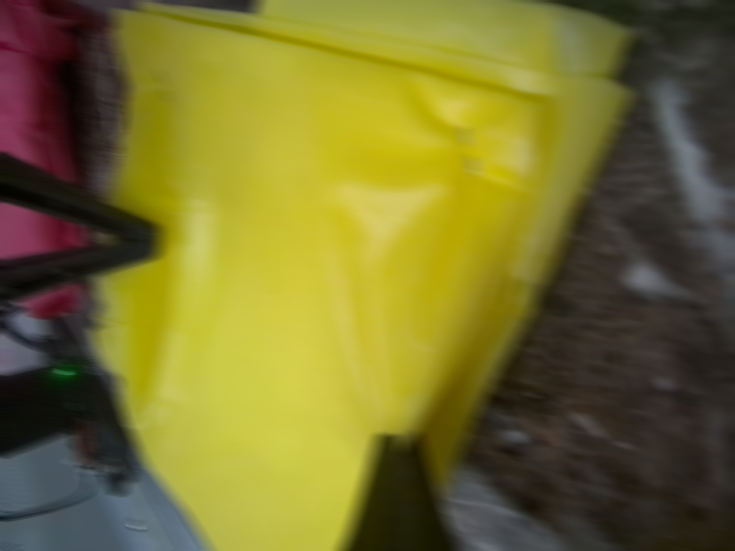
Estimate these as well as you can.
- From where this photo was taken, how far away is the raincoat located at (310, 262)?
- approximately 11.3 cm
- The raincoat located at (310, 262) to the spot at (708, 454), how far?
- approximately 11.8 cm
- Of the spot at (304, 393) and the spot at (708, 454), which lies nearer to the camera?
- the spot at (708, 454)
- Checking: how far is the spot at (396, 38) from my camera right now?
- approximately 8.7 cm
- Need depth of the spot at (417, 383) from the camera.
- approximately 8.9 cm
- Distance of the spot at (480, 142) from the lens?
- approximately 8.1 cm
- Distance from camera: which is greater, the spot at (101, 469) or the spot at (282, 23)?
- the spot at (101, 469)
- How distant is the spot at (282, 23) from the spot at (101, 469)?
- approximately 34.3 cm
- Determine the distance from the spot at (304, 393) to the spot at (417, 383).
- approximately 5.3 cm
